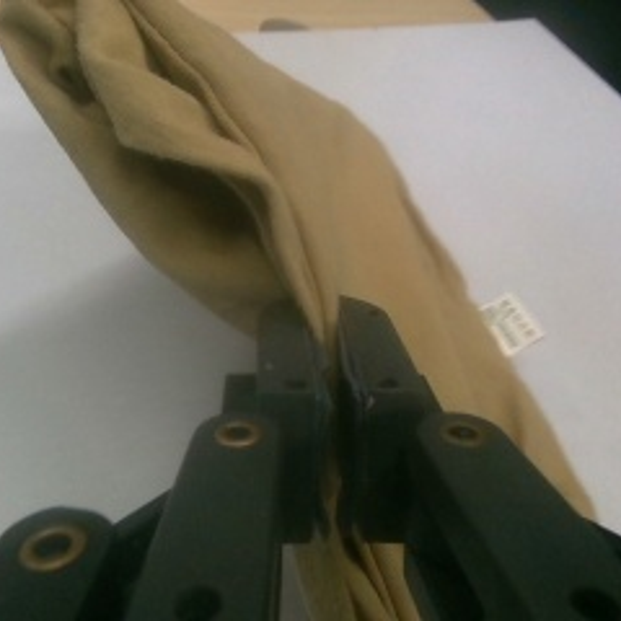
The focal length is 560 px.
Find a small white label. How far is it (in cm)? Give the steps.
Pixel: (508, 322)
Endpoints: (495, 298), (526, 346)
Size in the image = sqrt((526 - 495)**2 + (346 - 298)**2) = 57 px
Actual size ~ 2.6 cm
Depth = focal length * actual size / size in the image = 560 * 2.6 / 57 = 25.5 cm
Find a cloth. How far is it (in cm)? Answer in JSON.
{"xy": [285, 195], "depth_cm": 10.7}
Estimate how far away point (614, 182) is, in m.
0.363
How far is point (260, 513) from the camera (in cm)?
5.8
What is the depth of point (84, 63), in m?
0.107
